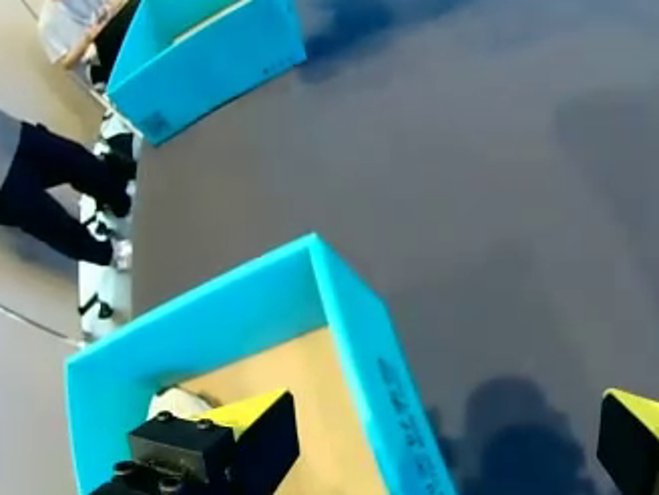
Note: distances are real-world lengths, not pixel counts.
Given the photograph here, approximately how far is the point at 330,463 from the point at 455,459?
111mm

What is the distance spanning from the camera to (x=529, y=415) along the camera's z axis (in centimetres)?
30.2

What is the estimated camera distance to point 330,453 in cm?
35.4

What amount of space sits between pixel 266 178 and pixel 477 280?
29.7cm

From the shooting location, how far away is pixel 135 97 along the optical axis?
58.9 centimetres

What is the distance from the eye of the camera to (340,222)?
45.9 cm

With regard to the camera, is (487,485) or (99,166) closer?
(487,485)

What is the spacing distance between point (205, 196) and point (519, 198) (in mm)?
403

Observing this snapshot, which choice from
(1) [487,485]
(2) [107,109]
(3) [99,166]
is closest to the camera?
(1) [487,485]

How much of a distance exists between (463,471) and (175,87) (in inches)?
24.52

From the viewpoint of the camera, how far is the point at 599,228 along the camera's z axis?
1.111 ft

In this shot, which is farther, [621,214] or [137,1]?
[137,1]

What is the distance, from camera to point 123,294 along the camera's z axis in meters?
1.762

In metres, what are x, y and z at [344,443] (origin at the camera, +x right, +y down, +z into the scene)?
(0.005, 0.173, 0.353)

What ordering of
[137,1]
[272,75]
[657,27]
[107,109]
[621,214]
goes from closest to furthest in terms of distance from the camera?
[621,214] < [657,27] < [272,75] < [137,1] < [107,109]

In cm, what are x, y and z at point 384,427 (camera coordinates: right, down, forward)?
(2.7, 10.4, 23.0)

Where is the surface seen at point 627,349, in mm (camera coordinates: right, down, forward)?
(244, 90, 286)

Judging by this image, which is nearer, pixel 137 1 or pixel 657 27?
pixel 657 27

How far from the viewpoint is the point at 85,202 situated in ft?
6.893

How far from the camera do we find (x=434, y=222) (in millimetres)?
413

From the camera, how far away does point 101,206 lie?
2022 millimetres

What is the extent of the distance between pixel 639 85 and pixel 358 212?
0.371 meters

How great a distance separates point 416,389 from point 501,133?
11.19 inches
